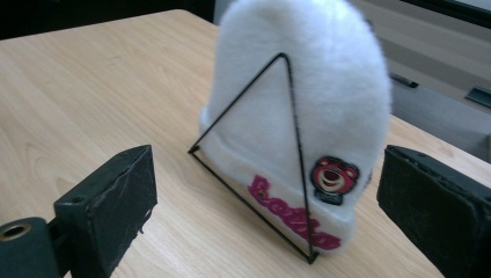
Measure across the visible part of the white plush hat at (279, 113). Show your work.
True size ≈ 15.5 cm
Endpoints: (210, 98), (383, 137)
Size in the image = sqrt((383 - 210)^2 + (137 - 98)^2) = 177 px
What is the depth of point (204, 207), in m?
0.27
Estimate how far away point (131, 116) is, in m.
0.36
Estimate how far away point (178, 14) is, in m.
0.66
